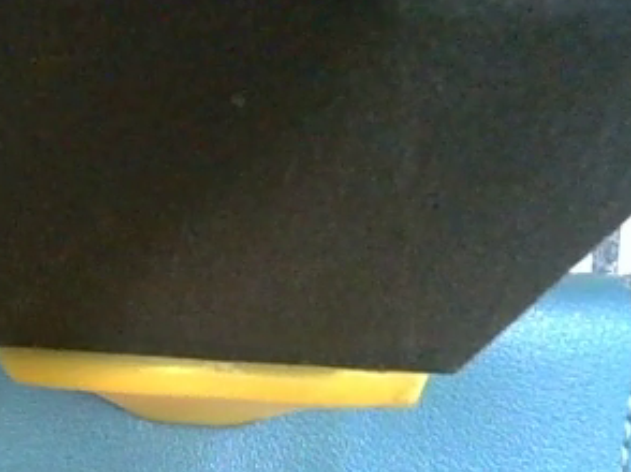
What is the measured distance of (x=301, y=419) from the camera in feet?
0.321

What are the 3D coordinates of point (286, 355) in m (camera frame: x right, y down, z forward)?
(-0.002, 0.009, 0.063)

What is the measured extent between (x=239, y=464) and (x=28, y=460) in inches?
0.95

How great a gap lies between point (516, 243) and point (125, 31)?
28 millimetres

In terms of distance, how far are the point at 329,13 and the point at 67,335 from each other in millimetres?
30

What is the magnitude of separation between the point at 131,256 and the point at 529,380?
0.061m

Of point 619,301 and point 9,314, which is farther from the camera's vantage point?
point 619,301

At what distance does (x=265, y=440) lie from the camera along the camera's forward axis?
3.83 inches

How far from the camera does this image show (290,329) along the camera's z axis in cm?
6.1

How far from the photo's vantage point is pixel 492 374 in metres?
0.101

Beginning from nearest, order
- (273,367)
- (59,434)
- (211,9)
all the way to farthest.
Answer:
(211,9) < (273,367) < (59,434)

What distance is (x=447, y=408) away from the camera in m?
0.100

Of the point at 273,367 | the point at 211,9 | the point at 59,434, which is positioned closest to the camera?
the point at 211,9

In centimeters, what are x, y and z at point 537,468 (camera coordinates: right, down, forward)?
(2.5, 2.7, 10.2)

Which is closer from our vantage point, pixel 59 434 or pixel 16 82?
pixel 16 82

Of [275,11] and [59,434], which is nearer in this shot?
[275,11]

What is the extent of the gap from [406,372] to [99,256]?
25 mm

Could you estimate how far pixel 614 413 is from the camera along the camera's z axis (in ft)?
0.338

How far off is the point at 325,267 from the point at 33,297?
20 millimetres

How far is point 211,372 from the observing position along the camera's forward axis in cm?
6.4

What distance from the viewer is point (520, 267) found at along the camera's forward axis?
59 mm

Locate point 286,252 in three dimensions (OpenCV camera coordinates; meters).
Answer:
(-0.002, 0.001, 0.056)

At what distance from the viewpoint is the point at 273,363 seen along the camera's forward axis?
6.4 cm
